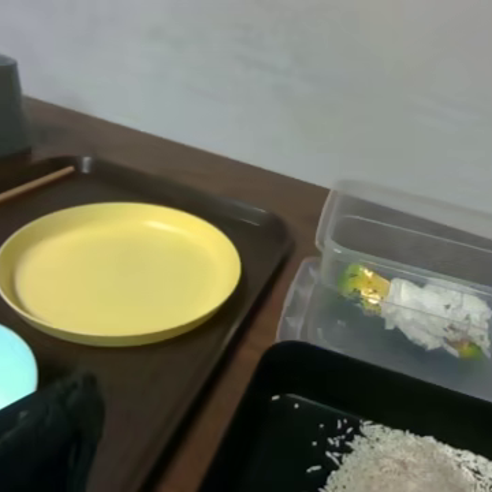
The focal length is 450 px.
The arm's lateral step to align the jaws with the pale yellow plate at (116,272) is 16.6 cm to the left.
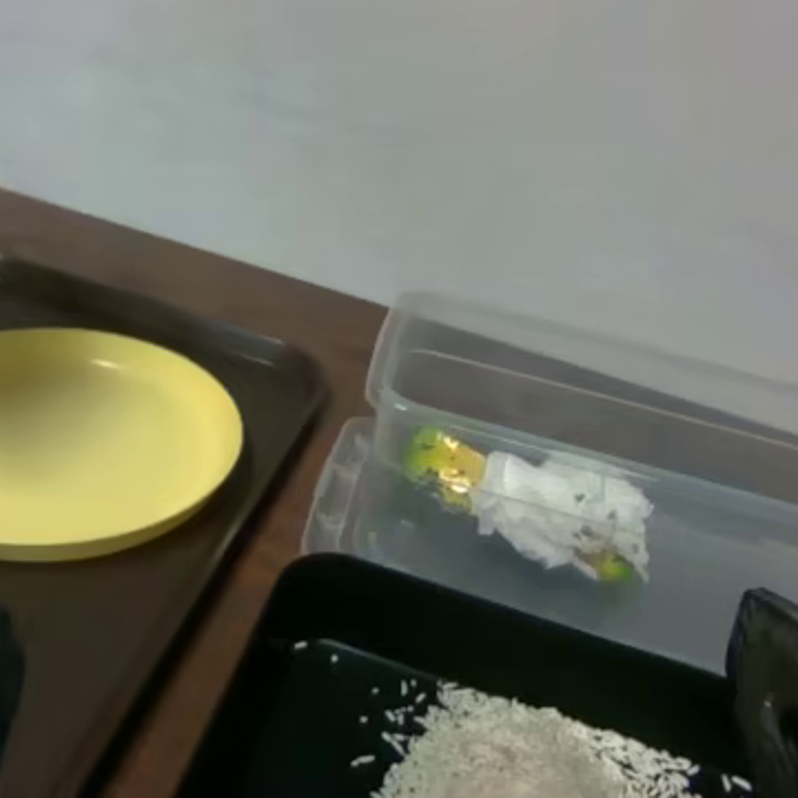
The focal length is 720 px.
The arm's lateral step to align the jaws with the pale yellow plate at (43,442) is 16.6 cm to the left.
